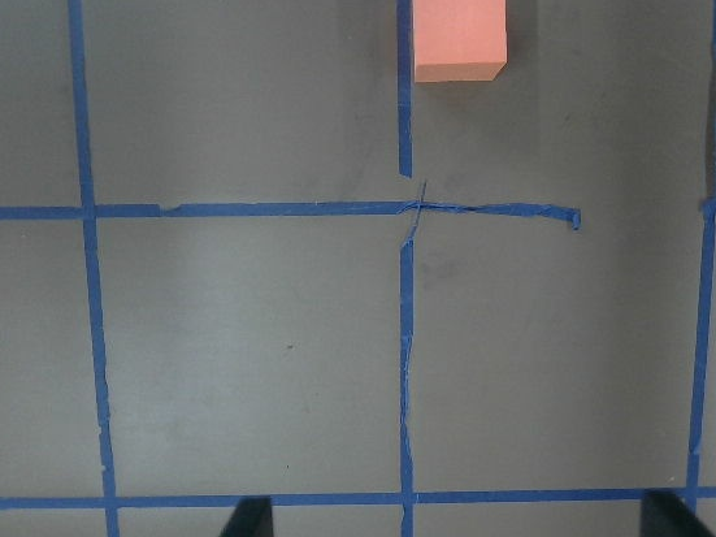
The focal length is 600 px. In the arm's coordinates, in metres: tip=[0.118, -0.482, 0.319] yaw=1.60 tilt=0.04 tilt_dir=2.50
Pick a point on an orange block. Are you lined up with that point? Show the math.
Orange block: pixel (459, 9)
Where the gripper would land: (416, 333)
Gap right in the picture ≈ 0.030 m
Gap up in the picture ≈ 0.224 m
Picture right, in the arm's axes = (cos(yaw), sin(yaw)) = (cos(1.60), sin(1.60)) = (-0.029, 1.000)
Picture up, in the arm's axes = (-sin(yaw), cos(yaw)) = (-1.000, -0.029)
Move = gap right × picture right + gap up × picture up = 0.030 × (-0.029, 1.000) + 0.224 × (-1.000, -0.029) = (-0.225, 0.024) m
Target = tip + move = (0.118, -0.482) + (-0.225, 0.024) = (-0.107, -0.458) m
Length of the move = √((-0.225)² + 0.024²) = 0.226 m
Lined up (within 0.02 m)? 0.226 ≥ 0.02, so no
